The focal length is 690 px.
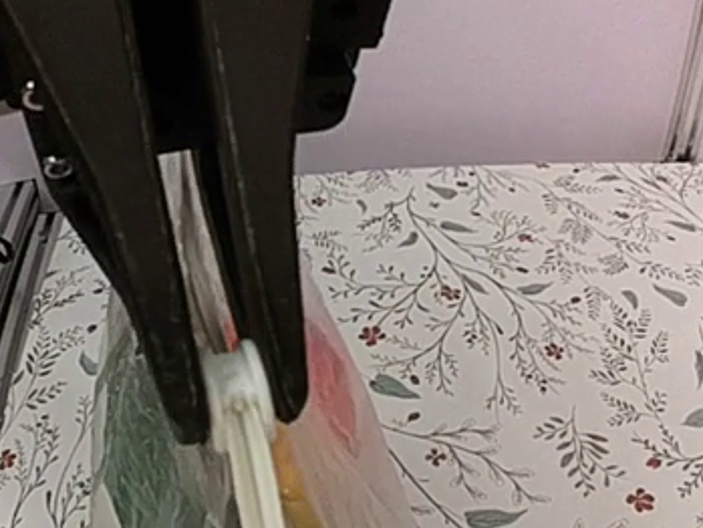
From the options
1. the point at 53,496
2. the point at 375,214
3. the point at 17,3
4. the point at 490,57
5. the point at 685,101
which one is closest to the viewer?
the point at 17,3

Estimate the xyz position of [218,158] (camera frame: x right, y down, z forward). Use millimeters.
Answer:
(-19, -15, 96)

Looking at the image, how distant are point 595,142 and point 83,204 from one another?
2.356 ft

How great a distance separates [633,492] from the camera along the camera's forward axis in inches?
14.19

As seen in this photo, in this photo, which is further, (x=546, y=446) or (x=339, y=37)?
(x=546, y=446)

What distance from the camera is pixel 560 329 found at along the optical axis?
18.67 inches

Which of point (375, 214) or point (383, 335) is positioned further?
point (375, 214)

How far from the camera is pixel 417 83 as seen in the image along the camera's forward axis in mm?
672

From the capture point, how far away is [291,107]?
9.8 centimetres

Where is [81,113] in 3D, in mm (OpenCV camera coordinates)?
(-37, -22, 89)

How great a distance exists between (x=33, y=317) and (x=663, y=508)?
45.0cm

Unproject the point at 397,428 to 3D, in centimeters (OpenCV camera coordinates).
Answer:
(2.8, 9.7, 39.9)

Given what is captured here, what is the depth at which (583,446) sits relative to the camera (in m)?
0.389

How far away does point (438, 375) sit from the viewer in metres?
0.436

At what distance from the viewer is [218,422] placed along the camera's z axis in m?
0.090

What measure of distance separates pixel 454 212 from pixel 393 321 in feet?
0.518

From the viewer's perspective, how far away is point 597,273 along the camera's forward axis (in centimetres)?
53.2

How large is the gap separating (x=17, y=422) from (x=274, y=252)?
37.4cm

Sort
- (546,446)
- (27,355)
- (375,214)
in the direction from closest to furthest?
(546,446)
(27,355)
(375,214)

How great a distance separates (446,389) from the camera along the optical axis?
0.426 m

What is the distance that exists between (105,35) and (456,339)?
39.8 cm

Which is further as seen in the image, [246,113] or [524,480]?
[524,480]

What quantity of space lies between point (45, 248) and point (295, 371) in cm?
52.1
